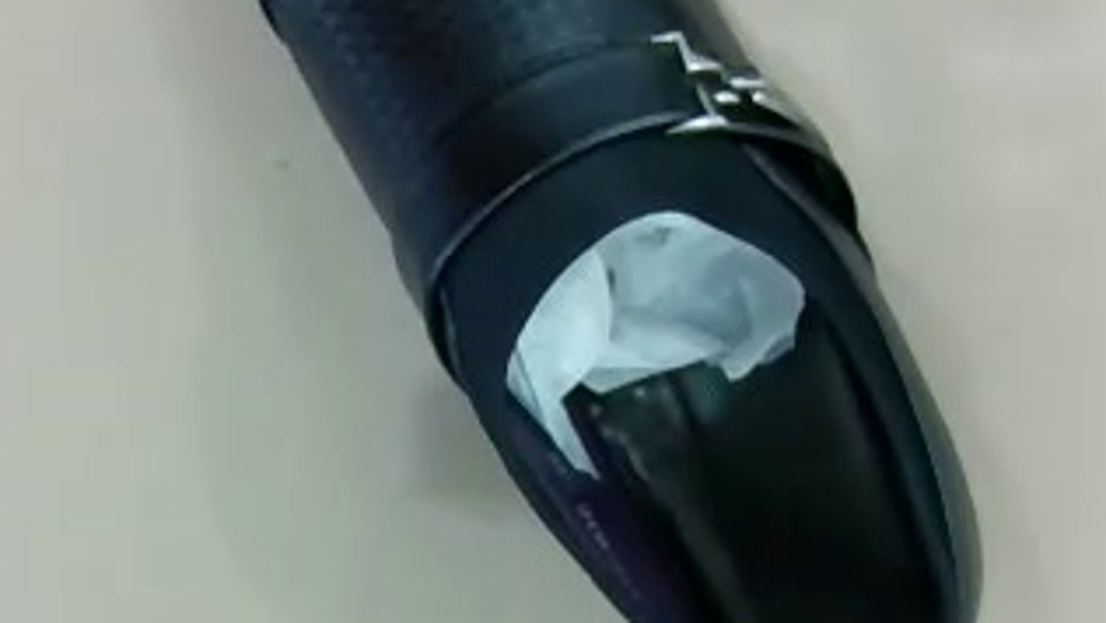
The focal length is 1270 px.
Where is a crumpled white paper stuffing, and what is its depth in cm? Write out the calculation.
Pixel: (659, 320)
Edges: (521, 403), (761, 252)
Apparent size = sqrt((761 - 521)**2 + (403 - 252)**2) = 284 px
Real size ~ 5.2 cm
Depth = focal length * real size / apparent size = 1270 * 5.2 / 284 = 23.3 cm
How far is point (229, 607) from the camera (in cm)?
33.7
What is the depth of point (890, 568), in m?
0.220
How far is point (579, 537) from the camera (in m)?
0.230
